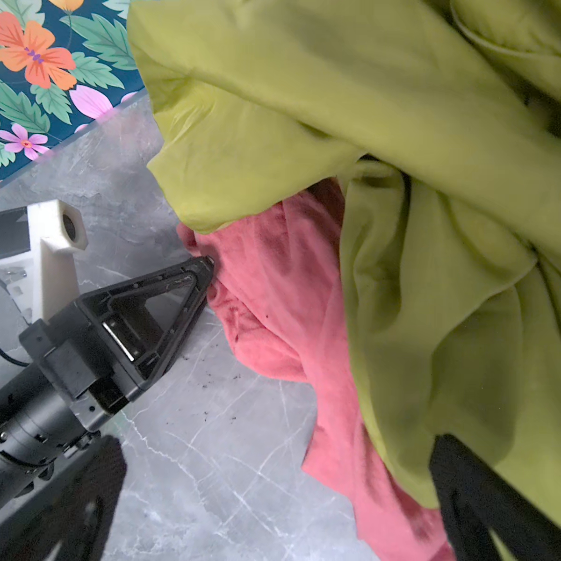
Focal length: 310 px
State whether the pink cloth located at <275, 295> lies to the right or left of the green cloth located at <524, 267> as seen in the image.
[A] left
[B] right
Answer:
A
Destination is the pink cloth located at <275, 295>. Moving the green cloth located at <524, 267> there: closer to the camera or farther from the camera?
[A] farther
[B] closer
Answer:
A
Which vertical direction in image space increases the gripper's clearance from the green cloth located at <524, 267>?
[A] down
[B] up
Answer:
A
